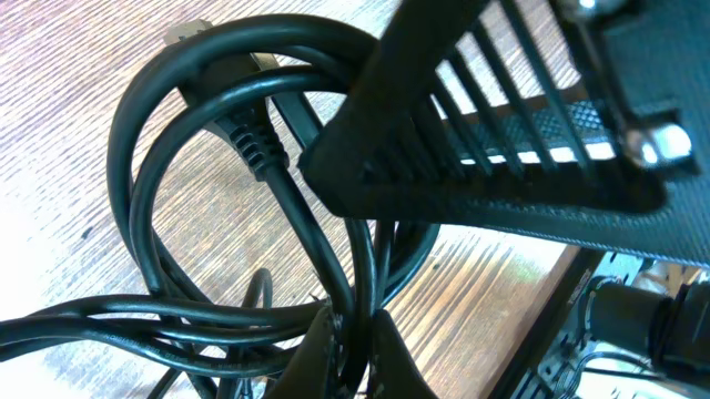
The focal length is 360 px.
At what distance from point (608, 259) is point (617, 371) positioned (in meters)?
0.128

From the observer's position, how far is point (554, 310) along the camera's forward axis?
36.9 centimetres

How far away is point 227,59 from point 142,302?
0.072 m

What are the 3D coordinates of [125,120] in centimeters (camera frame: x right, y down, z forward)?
(-5.4, -1.9, 8.3)

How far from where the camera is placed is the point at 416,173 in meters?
0.073

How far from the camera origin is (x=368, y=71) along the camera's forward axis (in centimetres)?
6.2

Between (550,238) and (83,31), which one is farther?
(83,31)

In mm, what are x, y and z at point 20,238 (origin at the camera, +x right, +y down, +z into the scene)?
(-170, 19, 181)

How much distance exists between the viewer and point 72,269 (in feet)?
0.628

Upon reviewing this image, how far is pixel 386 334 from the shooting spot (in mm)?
77

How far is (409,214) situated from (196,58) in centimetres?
5.6

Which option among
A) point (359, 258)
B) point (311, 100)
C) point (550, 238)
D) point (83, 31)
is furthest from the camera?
point (311, 100)

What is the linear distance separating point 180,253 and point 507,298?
0.973 feet

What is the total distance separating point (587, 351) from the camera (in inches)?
14.75

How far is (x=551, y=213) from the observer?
58mm

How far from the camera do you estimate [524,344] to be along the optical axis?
0.365 metres

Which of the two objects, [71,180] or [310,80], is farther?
[71,180]

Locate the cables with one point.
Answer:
(123, 144)
